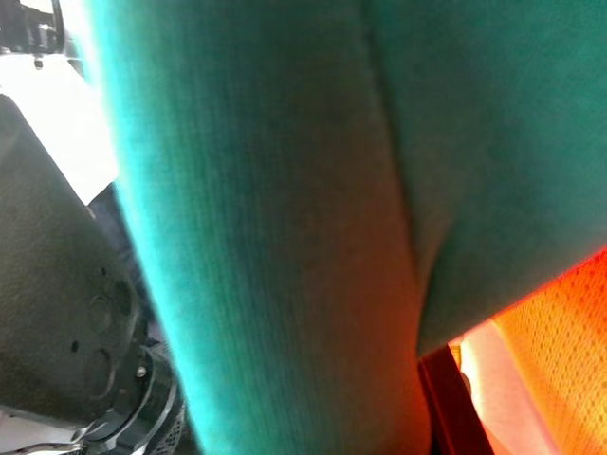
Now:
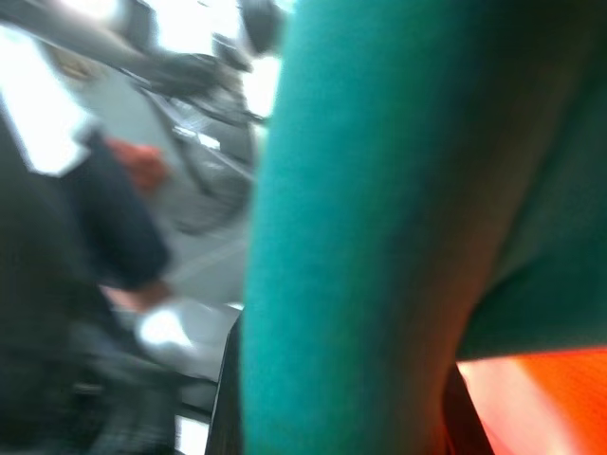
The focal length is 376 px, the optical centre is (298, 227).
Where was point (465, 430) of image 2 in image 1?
on the gripper
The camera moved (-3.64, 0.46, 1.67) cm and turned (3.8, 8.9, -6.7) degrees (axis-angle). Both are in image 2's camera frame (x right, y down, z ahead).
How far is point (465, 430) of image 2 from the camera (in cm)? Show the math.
In image 1: it moves with the camera, so can't triangulate
Depth ≈ 6.4 cm
